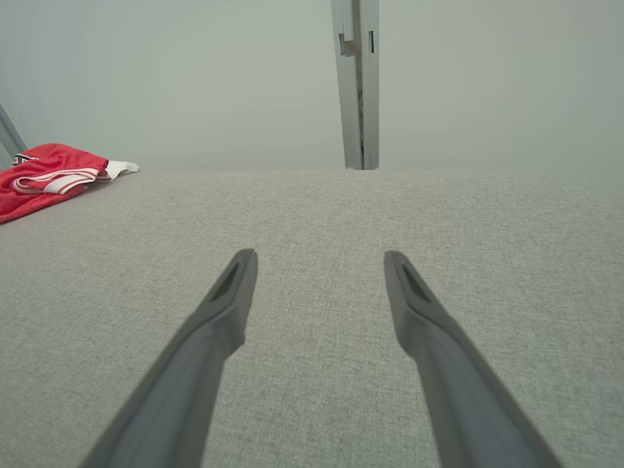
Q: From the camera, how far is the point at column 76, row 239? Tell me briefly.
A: Looks like 35 centimeters.
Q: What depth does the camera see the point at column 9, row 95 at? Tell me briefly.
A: I'd say 84 centimeters.
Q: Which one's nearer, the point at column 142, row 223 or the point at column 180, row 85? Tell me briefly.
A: The point at column 142, row 223.
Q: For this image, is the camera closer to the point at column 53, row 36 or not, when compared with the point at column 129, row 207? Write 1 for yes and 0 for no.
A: 0
